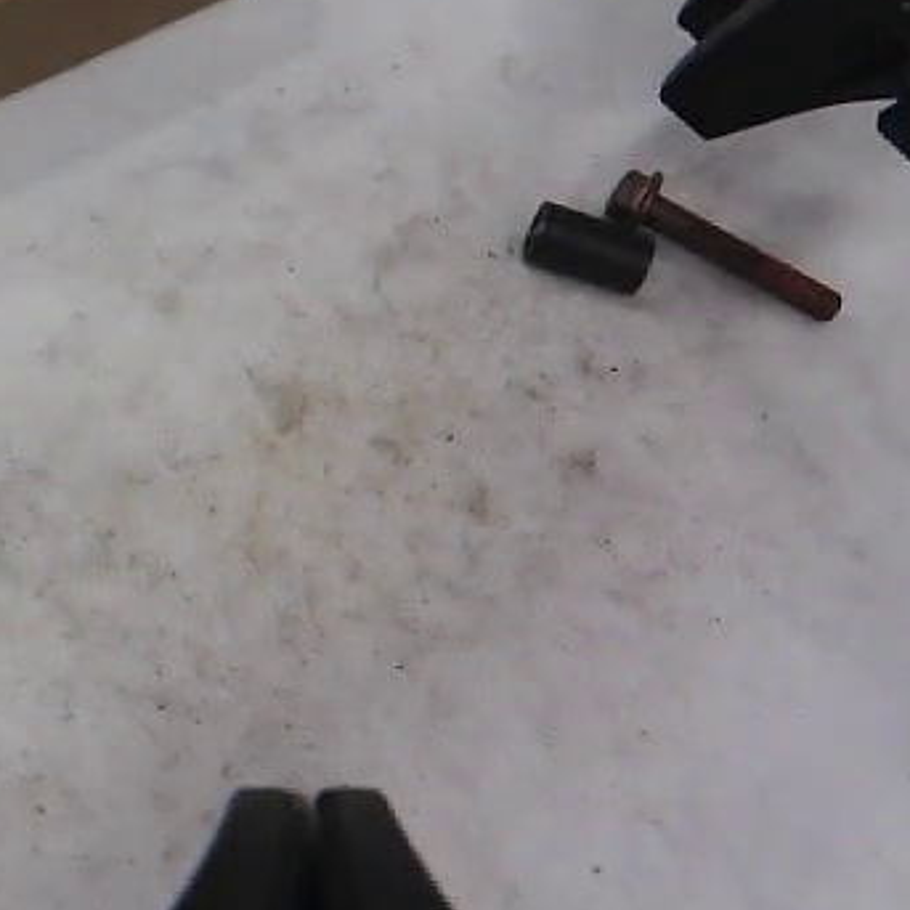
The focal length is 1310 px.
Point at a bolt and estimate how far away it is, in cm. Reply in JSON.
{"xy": [638, 202], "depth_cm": 38.2}
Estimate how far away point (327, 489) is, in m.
0.342
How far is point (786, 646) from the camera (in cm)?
34.7
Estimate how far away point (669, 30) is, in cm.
42.9
